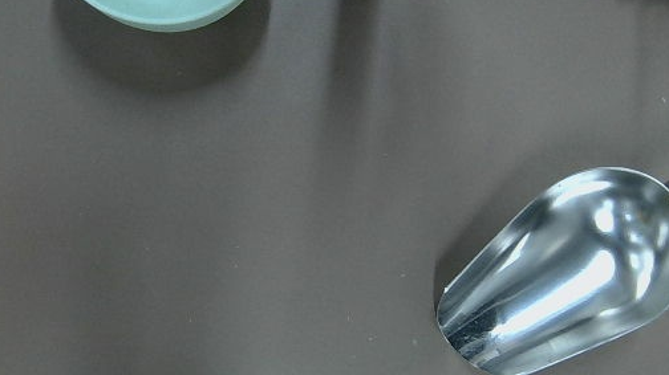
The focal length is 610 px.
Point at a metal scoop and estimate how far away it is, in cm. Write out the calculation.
Location: (595, 257)
Edges: (548, 189), (616, 337)
Span in the image = √((616 − 548)² + (337 − 189)²) = 163 px
Actual span ≈ 9.6 cm
Distance = focal length × actual span / span in the image = 610 × 9.6 / 163 = 35.9 cm
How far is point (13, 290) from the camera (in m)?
0.377
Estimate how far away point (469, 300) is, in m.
0.366
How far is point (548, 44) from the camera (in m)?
0.391
